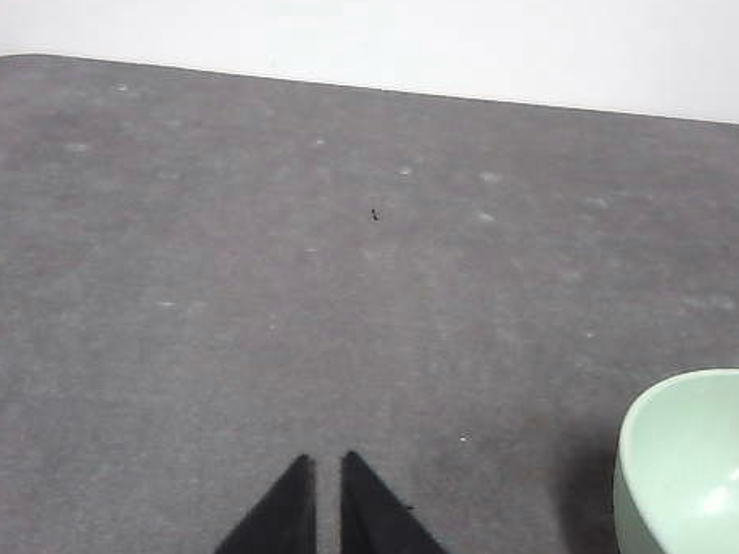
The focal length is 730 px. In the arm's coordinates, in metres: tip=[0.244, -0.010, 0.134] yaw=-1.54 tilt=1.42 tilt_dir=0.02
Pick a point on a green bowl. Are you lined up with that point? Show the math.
Green bowl: pixel (738, 517)
Where the gripper would land if lowered vertically: below the image
Offset right in the image ≈ 0.169 m
Offset up in the image ≈ 0.115 m
Image right, in the arm's axes = (cos(yaw), sin(yaw)) = (cos(-1.54), sin(-1.54)) = (0.031, -1.000)
Image up, in the arm's axes = (-sin(yaw), cos(yaw)) = (1.000, 0.031)
Move = offset right · image right + offset up · image up = 0.169 · (0.031, -1.000) + 0.115 · (1.000, 0.031) = (0.120, -0.165) m
Goal = tip + move = (0.244, -0.010) + (0.120, -0.165) = (0.364, -0.175) m
Length of the move = √(0.120² + (-0.165)²) = 0.204 m
Lined up (within 0.02 m)? 0.204 ≥ 0.02, so no
